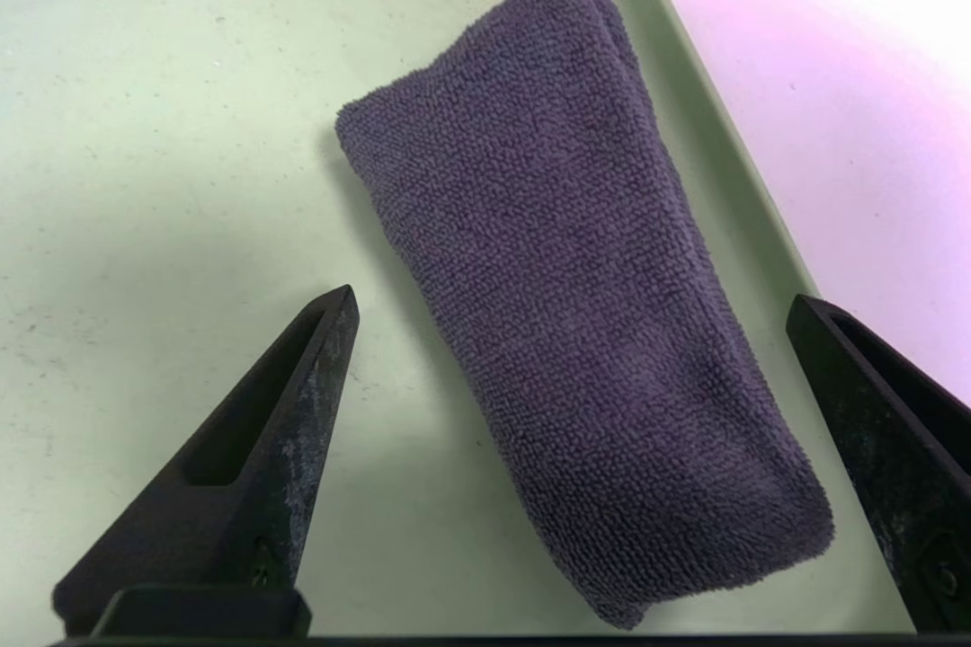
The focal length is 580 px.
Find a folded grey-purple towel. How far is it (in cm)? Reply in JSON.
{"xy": [582, 342], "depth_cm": 9.9}
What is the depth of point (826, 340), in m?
0.106
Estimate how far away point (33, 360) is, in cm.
12.8
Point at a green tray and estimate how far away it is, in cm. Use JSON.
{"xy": [132, 179], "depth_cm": 13.7}
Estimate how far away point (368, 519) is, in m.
0.131
